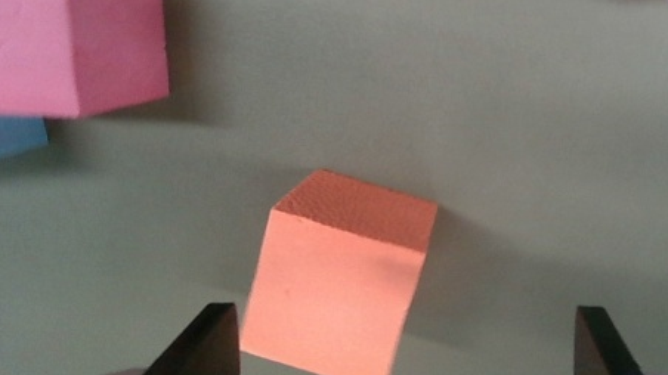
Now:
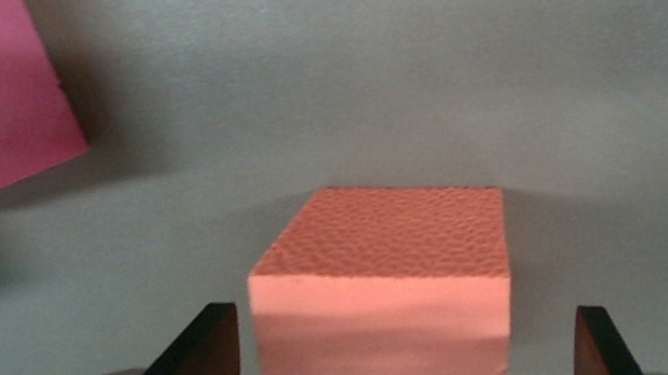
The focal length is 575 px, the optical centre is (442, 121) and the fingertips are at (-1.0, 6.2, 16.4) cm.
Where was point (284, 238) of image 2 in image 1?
[293, 193]
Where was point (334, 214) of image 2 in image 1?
[326, 188]
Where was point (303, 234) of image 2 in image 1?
[306, 194]
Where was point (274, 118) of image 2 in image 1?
[302, 113]
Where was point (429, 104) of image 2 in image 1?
[408, 135]
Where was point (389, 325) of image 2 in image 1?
[345, 263]
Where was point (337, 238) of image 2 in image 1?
[327, 203]
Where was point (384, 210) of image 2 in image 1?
[359, 195]
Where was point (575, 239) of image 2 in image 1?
[476, 253]
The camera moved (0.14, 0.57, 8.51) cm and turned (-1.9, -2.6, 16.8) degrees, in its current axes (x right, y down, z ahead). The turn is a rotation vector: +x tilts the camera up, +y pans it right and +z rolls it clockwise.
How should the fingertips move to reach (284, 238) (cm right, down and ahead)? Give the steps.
Match in image 1: (293, 193)
Lens distortion: small
With the camera's turn undone = (293, 193) rotated by (1.9, 2.6, -16.8) degrees = (345, 209)
Parallax in x = 345 − 284 = 61 px
Pixels from centre = 345 − 442 = -97 px
Depth = (focal length × move right − pixels from centre × move ahead) / parallax = (575 × 0.14 − (-97) × 8.51) / 61 = (80.5 − (-825.47)) / 61 = 905.97 / 61 = 14.9 cm
Right of the camera = (x − centre x) × depth / focal length = (284 − 442) × 14.9 / 575 = -4.1 cm
Down from the camera = (y − centre y) × depth / focal length = (238 − 121) × 14.9 / 575 = 3.0 cm
From the fingertips = (right, down, depth) − fingertips = (-4.1, 3.0, 14.9) − (-1.0, 6.2, 16.4) = (-3.1, -3.2, -1.5) cm
Between the fingers? no
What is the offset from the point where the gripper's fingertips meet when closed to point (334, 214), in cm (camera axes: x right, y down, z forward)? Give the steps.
Match in image 1: (326, 188)
Lens distortion: small
With the camera's turn undone = (326, 188) rotated by (1.9, 2.6, -16.8) degrees = (374, 195)
Parallax in x = 374 − 334 = 40 px
Pixels from centre = 374 − 442 = -68 px
Depth = (focal length × move right − pixels from centre × move ahead) / parallax = (575 × 0.14 − (-68) × 8.51) / 40 = (80.5 − (-578.68)) / 40 = 659.18 / 40 = 16.5 cm
Right of the camera = (x − centre x) × depth / focal length = (334 − 442) × 16.5 / 575 = -3.1 cm
Down from the camera = (y − centre y) × depth / focal length = (214 − 121) × 16.5 / 575 = 2.7 cm
From the fingertips = (right, down, depth) − fingertips = (-3.1, 2.7, 16.5) − (-1.0, 6.2, 16.4) = (-2.1, -3.5, 0.1) cm
Between the fingers? no
